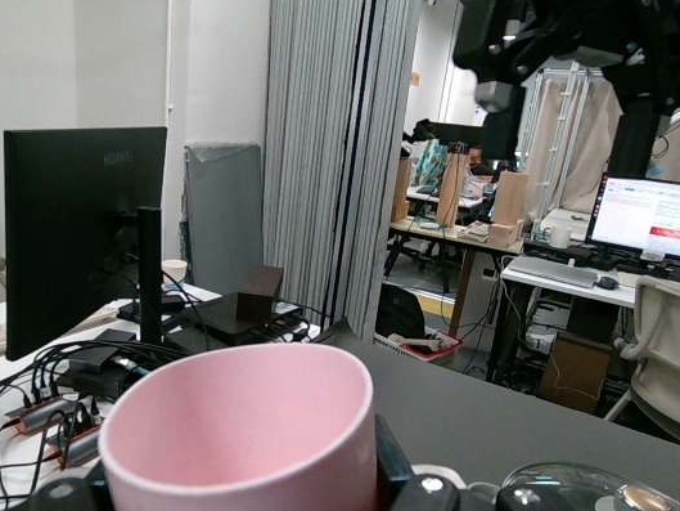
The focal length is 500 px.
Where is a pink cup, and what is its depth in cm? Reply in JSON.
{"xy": [239, 449], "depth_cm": 17.1}
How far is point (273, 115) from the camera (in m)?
2.548
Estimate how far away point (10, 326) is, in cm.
68.4
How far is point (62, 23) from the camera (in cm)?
231.9
